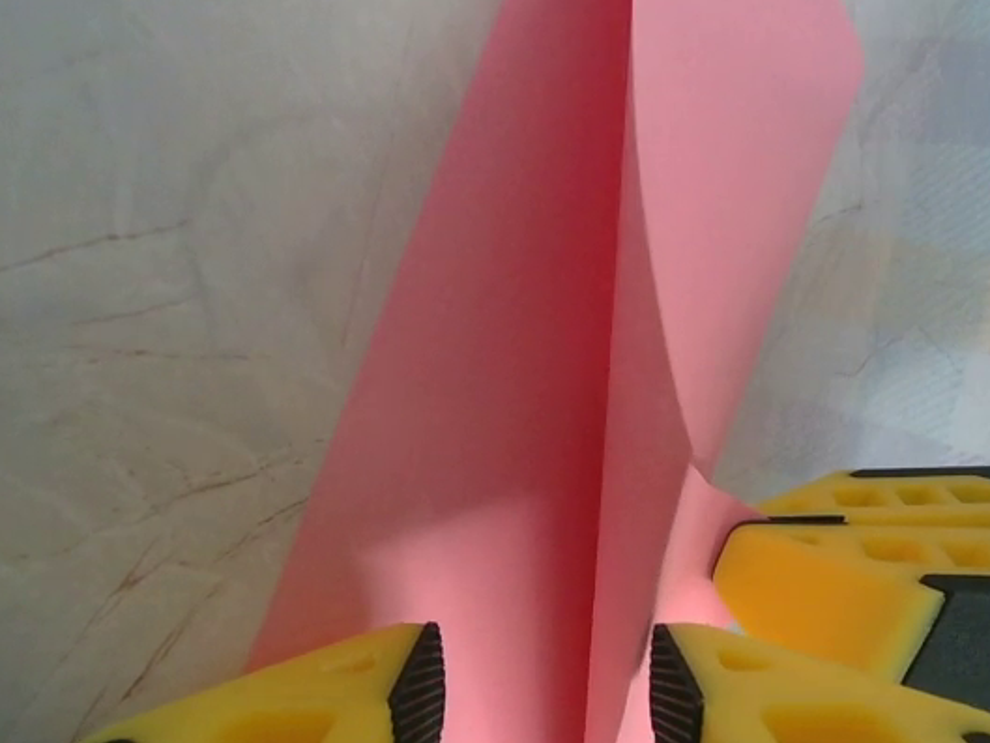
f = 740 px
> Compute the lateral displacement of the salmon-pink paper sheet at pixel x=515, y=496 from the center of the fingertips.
0.4 centimetres to the left
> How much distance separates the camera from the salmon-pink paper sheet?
approx. 11.1 centimetres
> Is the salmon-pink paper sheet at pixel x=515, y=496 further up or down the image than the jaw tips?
up
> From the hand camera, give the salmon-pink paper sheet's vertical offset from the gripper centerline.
0.8 centimetres up
